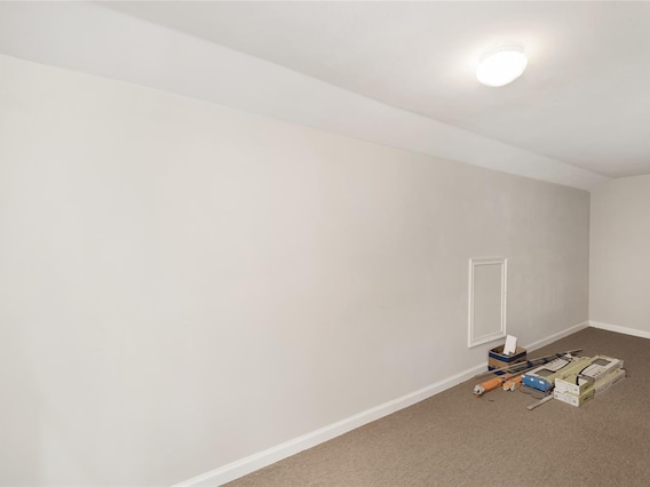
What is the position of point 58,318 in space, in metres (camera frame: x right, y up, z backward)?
(-1.17, -0.33, -1.51)

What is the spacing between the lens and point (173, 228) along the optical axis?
5.73 feet

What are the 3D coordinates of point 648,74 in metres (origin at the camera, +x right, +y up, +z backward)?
(1.82, 0.95, -1.77)

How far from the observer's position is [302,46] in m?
1.60

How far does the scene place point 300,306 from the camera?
2.15m

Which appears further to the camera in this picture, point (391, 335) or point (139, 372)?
point (391, 335)

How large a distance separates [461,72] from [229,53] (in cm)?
125

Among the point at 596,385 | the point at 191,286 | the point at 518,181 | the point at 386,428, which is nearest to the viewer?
the point at 191,286

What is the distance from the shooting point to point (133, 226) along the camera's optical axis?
165 centimetres

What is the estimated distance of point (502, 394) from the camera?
2.84 m

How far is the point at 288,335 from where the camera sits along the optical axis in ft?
6.90

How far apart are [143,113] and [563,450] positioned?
10.5ft

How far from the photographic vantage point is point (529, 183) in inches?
150

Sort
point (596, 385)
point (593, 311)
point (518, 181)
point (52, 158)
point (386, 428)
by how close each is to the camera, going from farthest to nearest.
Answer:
point (593, 311)
point (518, 181)
point (596, 385)
point (386, 428)
point (52, 158)

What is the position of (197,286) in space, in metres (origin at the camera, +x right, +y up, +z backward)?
(-0.69, -0.23, -1.81)

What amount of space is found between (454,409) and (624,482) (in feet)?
3.43

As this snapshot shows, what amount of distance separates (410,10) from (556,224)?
4037 mm

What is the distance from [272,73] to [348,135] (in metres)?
0.70

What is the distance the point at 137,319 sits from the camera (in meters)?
1.67

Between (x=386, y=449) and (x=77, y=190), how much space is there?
7.49 feet

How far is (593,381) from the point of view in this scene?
2811 millimetres

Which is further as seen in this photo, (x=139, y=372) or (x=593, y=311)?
(x=593, y=311)
